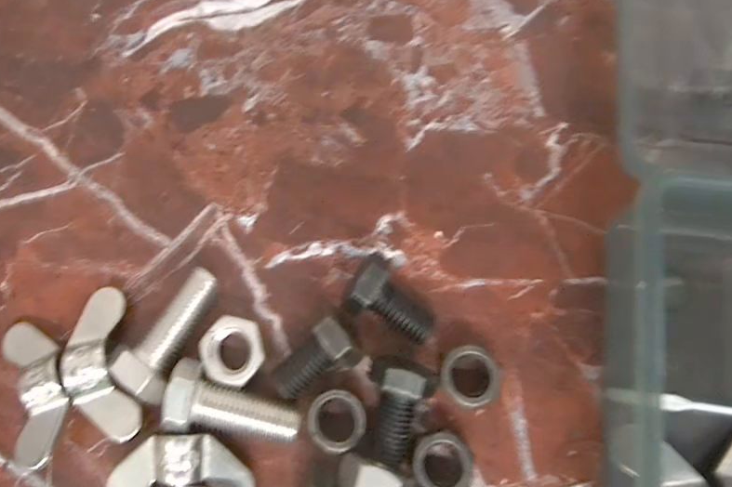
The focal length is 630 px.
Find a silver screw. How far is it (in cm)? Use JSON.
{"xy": [205, 403], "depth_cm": 23.1}
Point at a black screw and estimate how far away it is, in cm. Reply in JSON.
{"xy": [372, 291], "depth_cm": 22.7}
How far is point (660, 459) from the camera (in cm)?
18.0
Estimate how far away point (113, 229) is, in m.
0.27
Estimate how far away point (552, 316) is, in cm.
23.8
